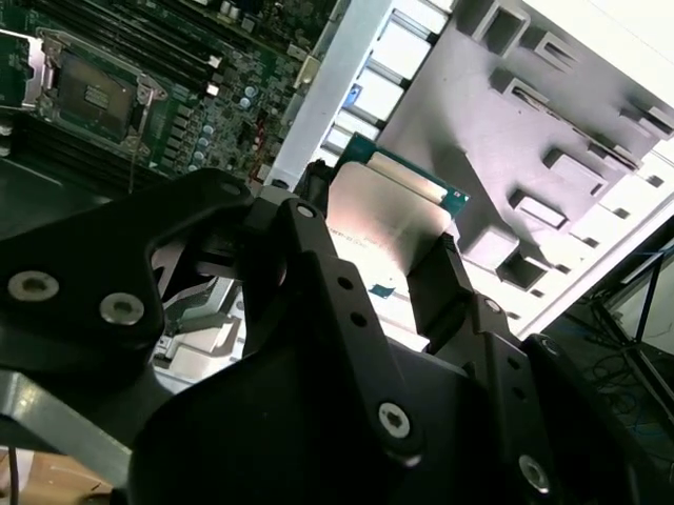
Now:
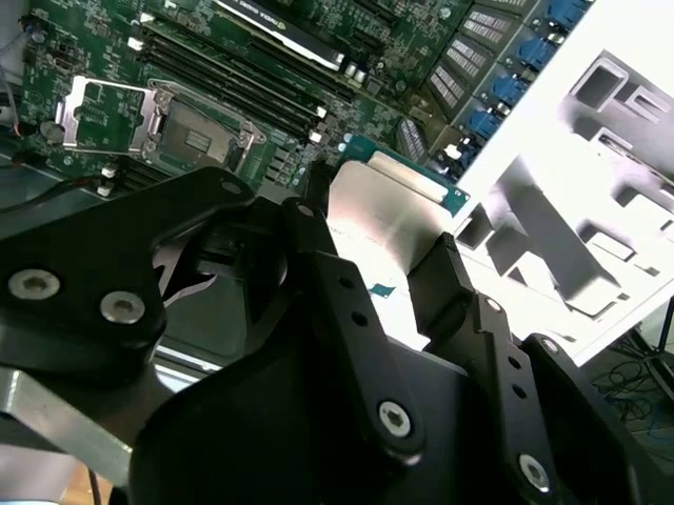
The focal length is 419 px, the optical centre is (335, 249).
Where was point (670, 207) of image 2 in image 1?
[600, 171]
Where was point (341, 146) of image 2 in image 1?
[243, 101]
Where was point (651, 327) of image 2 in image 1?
[631, 319]
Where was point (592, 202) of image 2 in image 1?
[518, 164]
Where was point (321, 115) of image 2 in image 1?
[214, 65]
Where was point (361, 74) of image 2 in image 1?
[235, 10]
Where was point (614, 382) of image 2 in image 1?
[598, 376]
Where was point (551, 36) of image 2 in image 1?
out of view
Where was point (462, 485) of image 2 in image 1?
on the gripper
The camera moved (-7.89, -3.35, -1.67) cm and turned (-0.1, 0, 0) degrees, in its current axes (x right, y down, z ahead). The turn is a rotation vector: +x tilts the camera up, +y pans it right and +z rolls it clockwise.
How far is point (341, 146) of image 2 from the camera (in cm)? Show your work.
Match in image 1: (243, 101)
Lens distortion: small
Corrected for the turn = (243, 101) rotated by (0.1, 0, 0) degrees = (243, 100)
Shift in x = 243 - 341 = -98 px
Pixels from centre = 243 - 335 = -92 px
Depth = (focal length * move right - pixels from centre * move ahead) / shift = (419 * (-7.89) - (-92) * (-1.67)) / (-98) = (-3305.91 - 153.64) / (-98) = -3459.55 / (-98) = 35.3 cm
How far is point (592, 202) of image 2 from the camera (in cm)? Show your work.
Match in image 1: (518, 164)
Lens distortion: small
Corrected for the turn = (518, 164) rotated by (0.1, 0, 0) degrees = (518, 163)
Shift in x = 518 - 592 = -74 px
Pixels from centre = 518 - 335 = 183 px
Depth = (focal length * move right - pixels from centre * move ahead) / shift = (419 * (-7.89) - 183 * (-1.67)) / (-74) = (-3305.91 - (-305.61)) / (-74) = -3000.3 / (-74) = 40.5 cm
